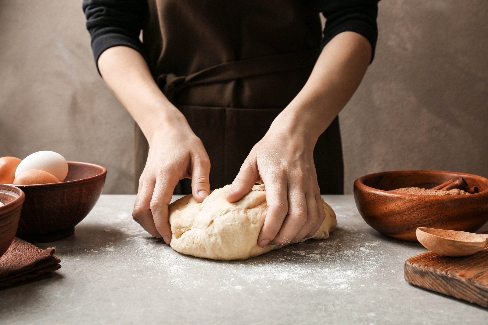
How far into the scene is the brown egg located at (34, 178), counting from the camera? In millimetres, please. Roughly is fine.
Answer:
About 498 millimeters.
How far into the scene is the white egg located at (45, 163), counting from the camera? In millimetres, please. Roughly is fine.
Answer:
About 549 millimeters.
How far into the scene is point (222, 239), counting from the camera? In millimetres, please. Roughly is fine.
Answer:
About 483 millimeters.
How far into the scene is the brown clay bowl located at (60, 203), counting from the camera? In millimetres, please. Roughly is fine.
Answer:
About 497 millimeters.
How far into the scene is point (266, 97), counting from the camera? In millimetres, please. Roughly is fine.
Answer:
About 741 millimeters.
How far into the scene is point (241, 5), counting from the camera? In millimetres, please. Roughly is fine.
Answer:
About 706 millimeters.
